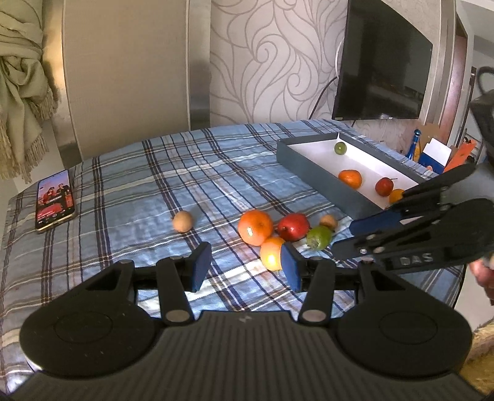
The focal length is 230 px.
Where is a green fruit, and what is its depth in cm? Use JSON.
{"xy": [320, 236], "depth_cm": 24.1}
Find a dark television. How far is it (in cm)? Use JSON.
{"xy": [386, 56], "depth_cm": 69.4}
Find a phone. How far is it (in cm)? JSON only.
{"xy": [55, 206], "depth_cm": 26.8}
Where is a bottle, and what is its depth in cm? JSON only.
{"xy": [417, 133], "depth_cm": 105.5}
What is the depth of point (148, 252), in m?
0.233
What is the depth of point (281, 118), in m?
0.743
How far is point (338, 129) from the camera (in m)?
0.599
